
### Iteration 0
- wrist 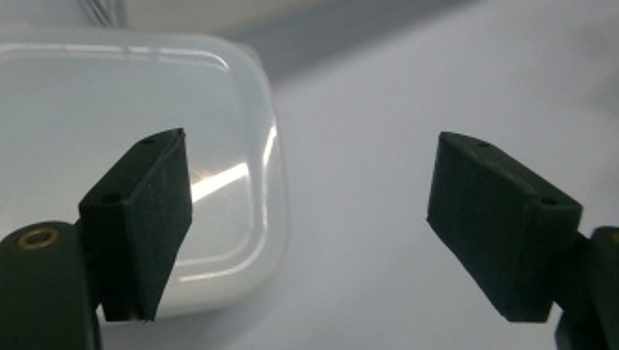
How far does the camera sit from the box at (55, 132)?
About 0.197 metres

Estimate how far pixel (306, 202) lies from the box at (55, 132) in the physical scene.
About 0.135 metres

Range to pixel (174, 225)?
About 0.092 metres

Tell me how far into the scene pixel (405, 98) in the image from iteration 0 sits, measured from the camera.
About 0.287 metres


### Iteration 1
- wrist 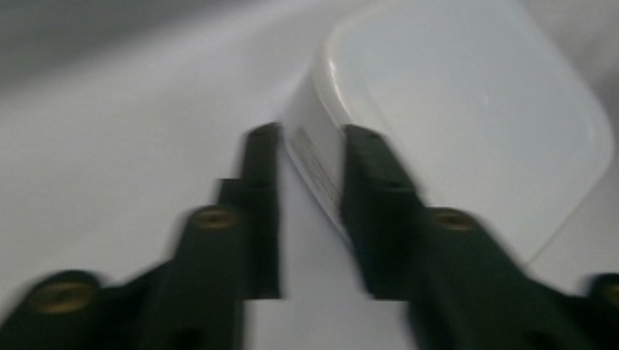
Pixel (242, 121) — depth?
About 0.201 metres

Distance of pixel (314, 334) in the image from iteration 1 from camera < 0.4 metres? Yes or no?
Yes

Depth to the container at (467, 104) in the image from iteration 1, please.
About 0.158 metres

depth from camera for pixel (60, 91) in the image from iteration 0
About 0.202 metres

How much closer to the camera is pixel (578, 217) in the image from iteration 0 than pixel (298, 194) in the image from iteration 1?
0.123 metres

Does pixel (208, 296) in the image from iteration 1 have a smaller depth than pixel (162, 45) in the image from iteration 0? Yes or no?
Yes

